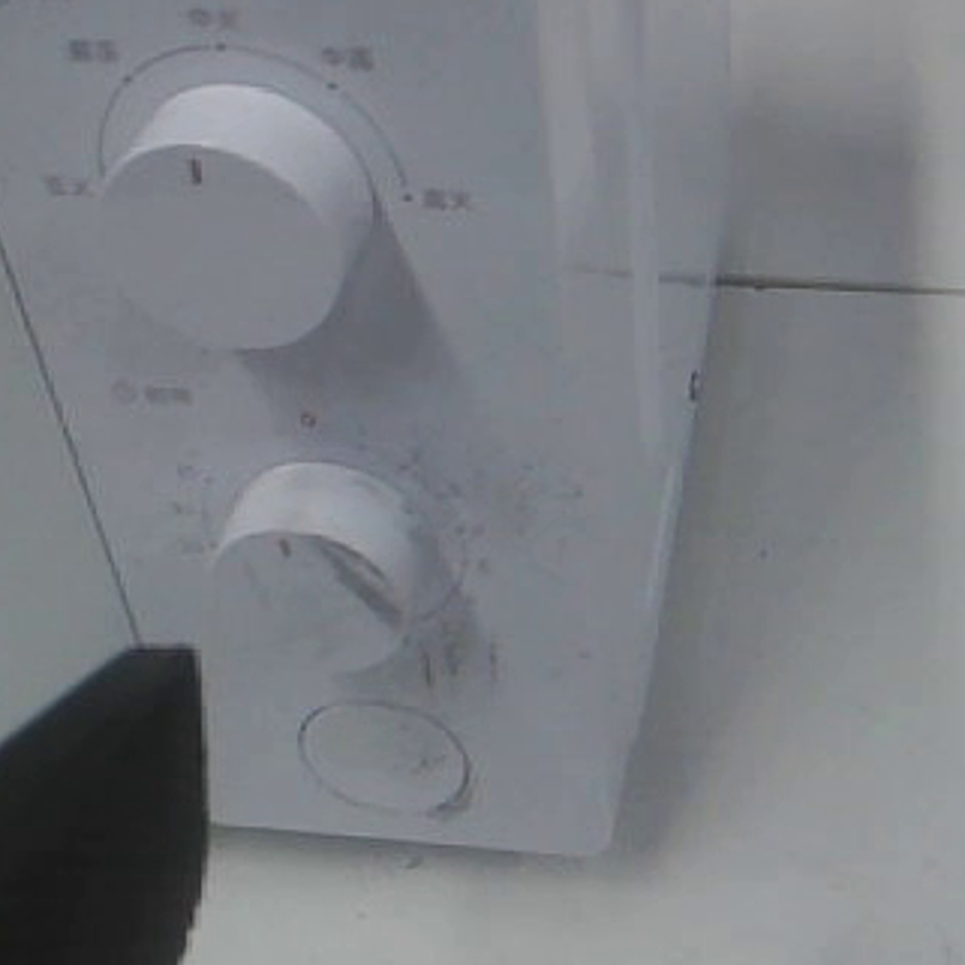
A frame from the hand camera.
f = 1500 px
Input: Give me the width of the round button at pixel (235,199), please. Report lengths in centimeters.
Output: 3.5cm
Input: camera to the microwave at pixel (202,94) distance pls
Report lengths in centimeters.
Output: 22.0cm
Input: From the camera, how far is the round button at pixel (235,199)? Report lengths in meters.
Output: 0.213m
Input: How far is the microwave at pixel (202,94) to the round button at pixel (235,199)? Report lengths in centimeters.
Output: 1.8cm
